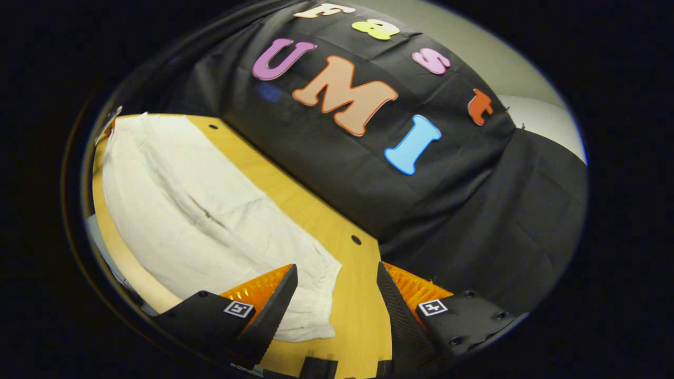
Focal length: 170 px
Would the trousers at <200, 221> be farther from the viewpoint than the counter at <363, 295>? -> no
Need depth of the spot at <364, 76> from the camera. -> around 20.6 inches
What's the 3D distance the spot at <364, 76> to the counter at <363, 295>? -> around 34.5 inches
